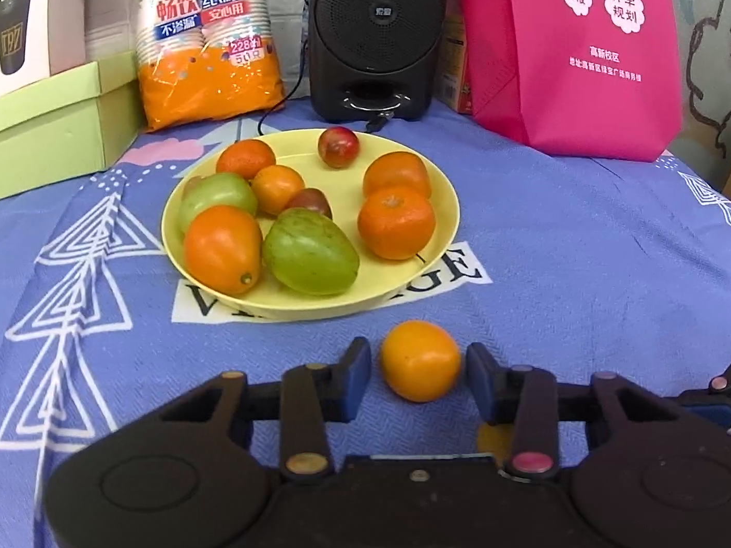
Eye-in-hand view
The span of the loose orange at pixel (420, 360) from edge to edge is 3 centimetres.
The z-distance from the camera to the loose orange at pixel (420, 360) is 14 centimetres.
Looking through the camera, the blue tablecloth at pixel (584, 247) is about 25 centimetres away.
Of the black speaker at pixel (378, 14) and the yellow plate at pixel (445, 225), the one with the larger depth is the black speaker.
